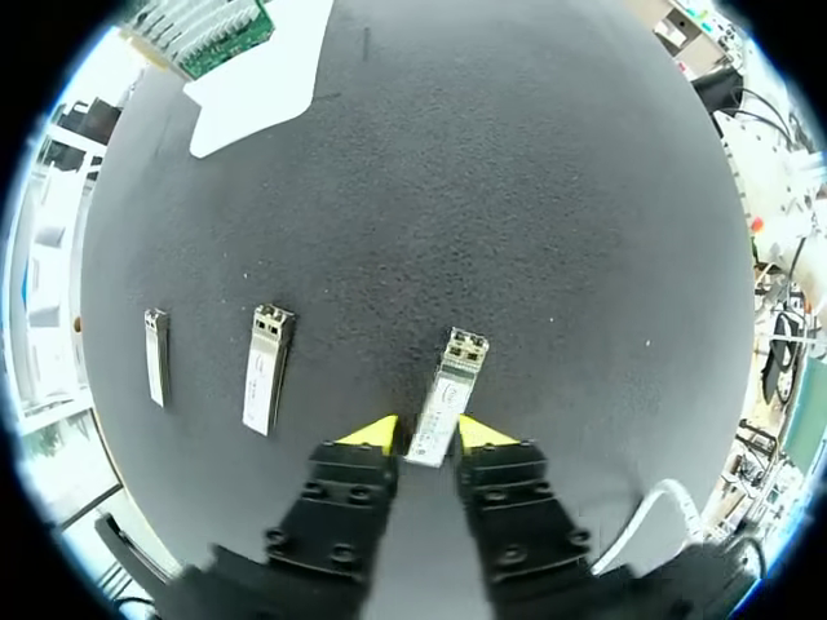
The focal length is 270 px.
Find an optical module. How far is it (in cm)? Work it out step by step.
Position in the image: (445, 385)
Edge pixels: (428, 392), (466, 406)
Size in pixels = sqrt((466 - 428)**2 + (406 - 392)**2) = 40 px
True size ~ 1.5 cm
Distance = focal length * true size / size in pixels = 270 * 1.5 / 40 = 10.1 cm
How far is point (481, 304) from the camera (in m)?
0.10
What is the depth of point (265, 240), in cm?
9.9
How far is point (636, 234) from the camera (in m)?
0.10
